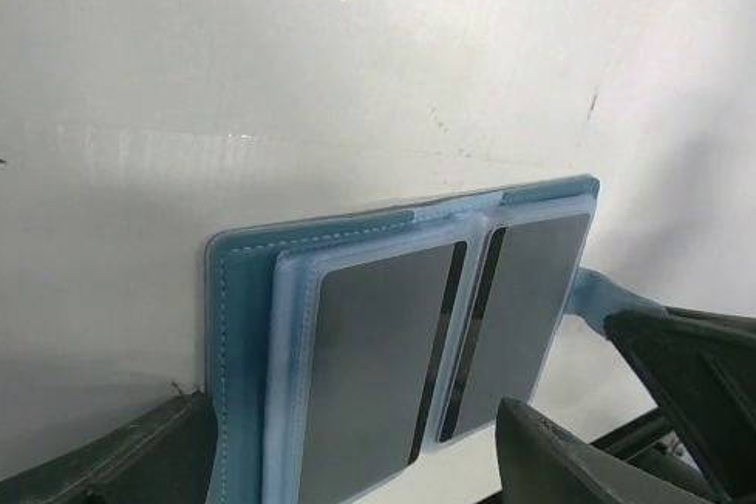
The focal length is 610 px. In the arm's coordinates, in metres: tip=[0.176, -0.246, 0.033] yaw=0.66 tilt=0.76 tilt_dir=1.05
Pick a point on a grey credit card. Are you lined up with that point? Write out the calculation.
Grey credit card: pixel (531, 258)
Where the gripper would land if lowered vertically: (313, 372)
Offset right in the image ≈ 0.093 m
Offset up in the image ≈ 0.000 m
Image right, in the arm's axes = (cos(yaw), sin(yaw)) = (cos(0.66), sin(0.66)) = (0.790, 0.613)
Image up, in the arm's axes = (-sin(yaw), cos(yaw)) = (-0.613, 0.790)
Move = offset right × image right + offset up × image up = 0.093 × (0.790, 0.613) + 0.000 × (-0.613, 0.790) = (0.073, 0.057) m
Goal = tip + move = (0.176, -0.246) + (0.073, 0.057) = (0.249, -0.189) m
Distance to move = √(0.073² + 0.057²) = 0.093 m
Lined up (within 0.02 m)? 0.093 ≥ 0.02, so no
